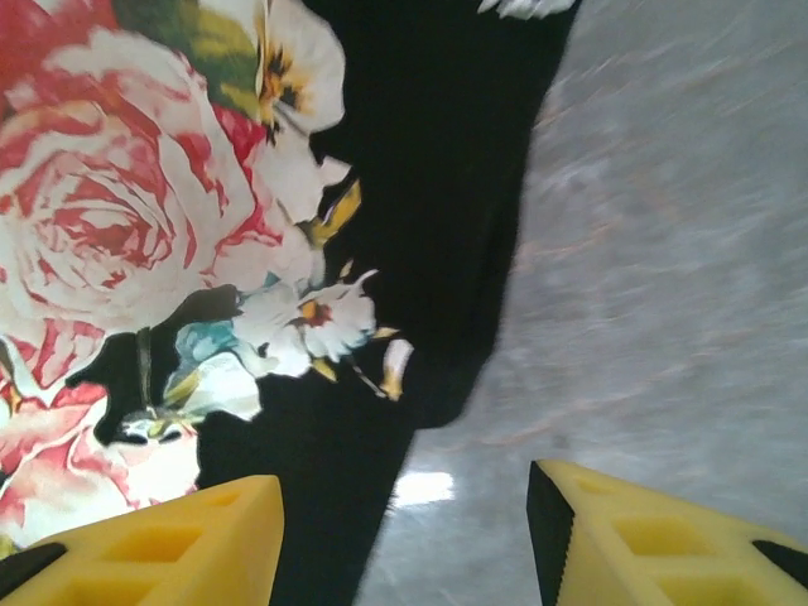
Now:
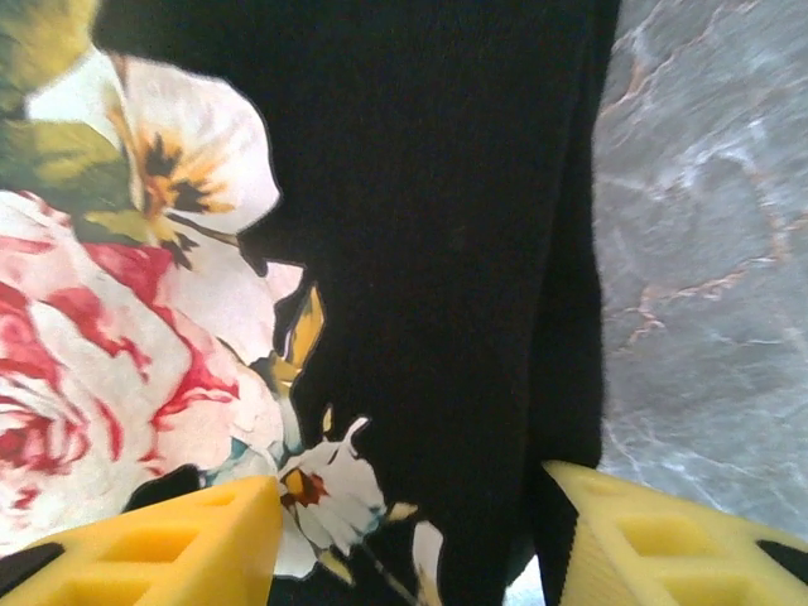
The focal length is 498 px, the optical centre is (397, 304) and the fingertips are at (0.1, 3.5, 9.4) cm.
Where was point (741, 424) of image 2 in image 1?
[556, 336]
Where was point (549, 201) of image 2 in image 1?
[505, 170]
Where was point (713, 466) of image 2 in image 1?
[537, 359]
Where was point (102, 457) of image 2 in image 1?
[177, 263]
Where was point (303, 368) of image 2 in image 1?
[338, 231]
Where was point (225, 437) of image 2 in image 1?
[263, 270]
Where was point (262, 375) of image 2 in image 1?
[305, 231]
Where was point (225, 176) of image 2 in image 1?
[313, 90]
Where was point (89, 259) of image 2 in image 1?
[213, 117]
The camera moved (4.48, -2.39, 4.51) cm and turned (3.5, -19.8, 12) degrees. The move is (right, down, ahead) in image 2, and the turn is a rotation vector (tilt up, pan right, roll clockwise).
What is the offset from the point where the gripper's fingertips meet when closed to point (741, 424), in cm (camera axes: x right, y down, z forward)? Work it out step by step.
Match in image 1: (556, 336)
Lens distortion: small
Without the rotation = (556, 336) rotated by (-3.5, 19.8, -12) degrees = (787, 315)
Disparity in y = 315 - 424 = -109 px
Pixels from centre = 315 - 304 = 11 px
Depth = (focal length * move down - pixels from centre * move ahead) / disparity = (498 * (-2.39) - 11 * 4.51) / (-109) = (-1190.22 - 49.61) / (-109) = -1239.83 / (-109) = 11.4 cm
Right of the camera = (x - centre x) * depth / focal length = (741 - 397) * 11.4 / 498 = 7.9 cm
Down from the camera = (y - centre y) * depth / focal length = (424 - 304) * 11.4 / 498 = 2.7 cm
From the fingertips = (right, down, depth) - fingertips = (7.9, 2.7, 11.4) - (0.1, 3.5, 9.4) = (7.8, -0.8, 2.0) cm
Between the fingers? no
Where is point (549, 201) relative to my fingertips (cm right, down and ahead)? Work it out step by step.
Match in image 1: (505, 170)
Lens distortion: small
Without the rotation = (505, 170) rotated by (-3.5, 19.8, -12) degrees = (670, 145)
Disparity in x = 670 - 549 = 121 px
Pixels from centre = 670 - 397 = 273 px
Depth = (focal length * move right - pixels from centre * move ahead) / disparity = (498 * 4.48 - 273 * 4.51) / 121 = (2231.04 - 1231.23) / 121 = 999.81 / 121 = 8.3 cm
Right of the camera = (x - centre x) * depth / focal length = (549 - 397) * 8.3 / 498 = 2.5 cm
Down from the camera = (y - centre y) * depth / focal length = (201 - 304) * 8.3 / 498 = -1.7 cm
From the fingertips = (right, down, depth) - fingertips = (2.5, -1.7, 8.3) - (0.1, 3.5, 9.4) = (2.4, -5.2, -1.1) cm
Between the fingers? no
